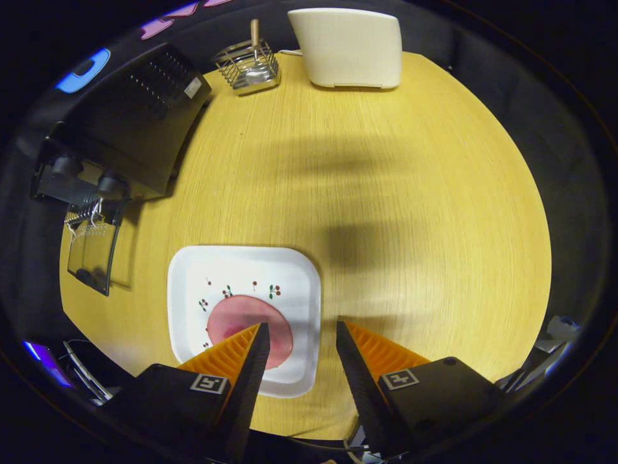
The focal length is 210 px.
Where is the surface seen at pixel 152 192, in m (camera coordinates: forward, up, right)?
(0.190, 0.055, -0.179)

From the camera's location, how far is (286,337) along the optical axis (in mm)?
158

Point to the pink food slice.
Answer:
(248, 321)

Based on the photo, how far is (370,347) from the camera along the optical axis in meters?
0.098

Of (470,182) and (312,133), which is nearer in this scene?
(470,182)

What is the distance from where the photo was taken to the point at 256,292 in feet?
0.575

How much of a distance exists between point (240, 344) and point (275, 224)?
0.119 m

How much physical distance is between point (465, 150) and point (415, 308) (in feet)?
0.627

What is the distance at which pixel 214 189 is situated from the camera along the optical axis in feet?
0.707

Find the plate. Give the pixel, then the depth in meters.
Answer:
[245,270], 0.182 meters

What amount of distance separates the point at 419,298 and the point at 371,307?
0.133 feet

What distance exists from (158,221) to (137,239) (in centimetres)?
5.4

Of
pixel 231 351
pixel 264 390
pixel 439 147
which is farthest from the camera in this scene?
pixel 439 147

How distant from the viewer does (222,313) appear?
0.580 ft

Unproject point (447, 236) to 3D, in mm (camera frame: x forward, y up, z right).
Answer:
(150, -3, 116)

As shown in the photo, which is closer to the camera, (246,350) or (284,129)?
(246,350)

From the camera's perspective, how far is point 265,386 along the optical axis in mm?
145

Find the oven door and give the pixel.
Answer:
(90, 261)

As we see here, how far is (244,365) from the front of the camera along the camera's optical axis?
0.268ft

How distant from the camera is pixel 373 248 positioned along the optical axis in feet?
0.537
